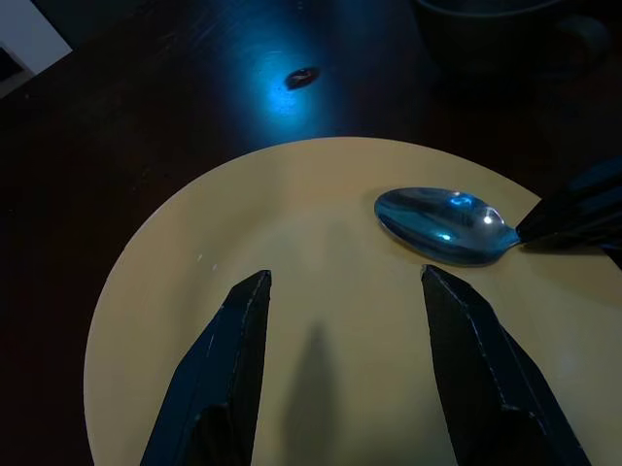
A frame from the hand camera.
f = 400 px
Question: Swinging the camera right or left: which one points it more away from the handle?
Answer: Left

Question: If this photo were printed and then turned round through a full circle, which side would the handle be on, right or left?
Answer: Right

